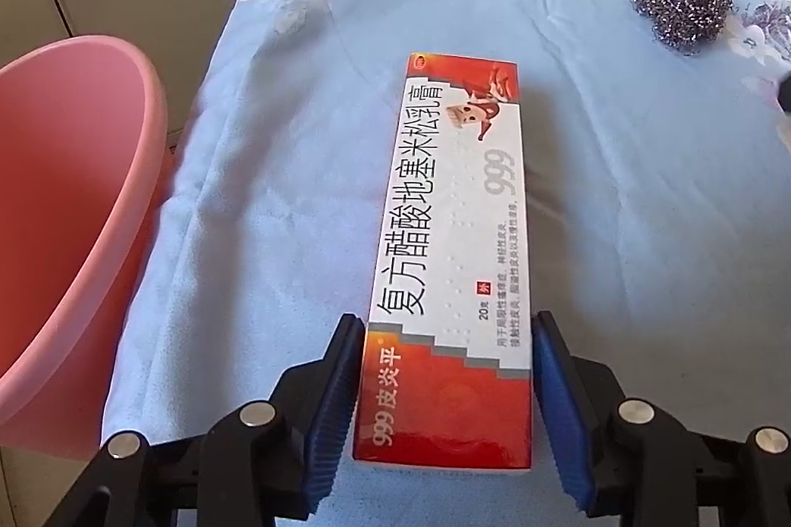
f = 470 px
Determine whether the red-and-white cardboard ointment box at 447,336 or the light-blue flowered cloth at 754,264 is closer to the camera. The red-and-white cardboard ointment box
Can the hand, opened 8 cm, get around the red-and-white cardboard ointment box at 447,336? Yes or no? Yes
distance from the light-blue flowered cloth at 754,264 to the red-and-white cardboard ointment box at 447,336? ~13.1 cm
